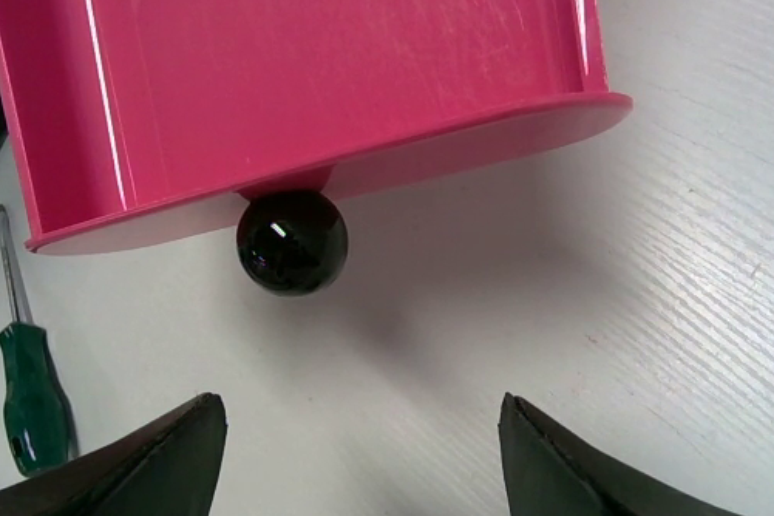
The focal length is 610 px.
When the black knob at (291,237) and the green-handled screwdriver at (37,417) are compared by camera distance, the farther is the green-handled screwdriver.
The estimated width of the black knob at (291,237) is 29 mm.
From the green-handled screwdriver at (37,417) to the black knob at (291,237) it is 266 mm.
